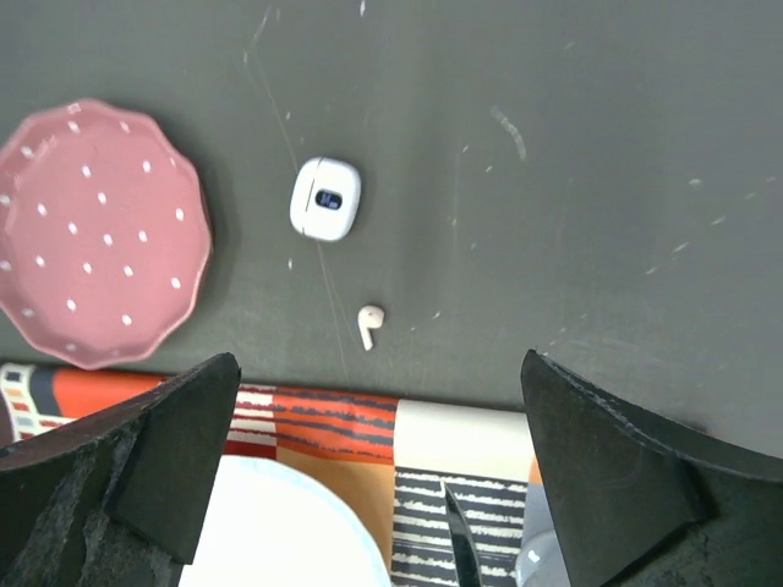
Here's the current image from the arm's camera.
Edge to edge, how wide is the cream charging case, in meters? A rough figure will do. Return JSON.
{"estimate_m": 0.05}
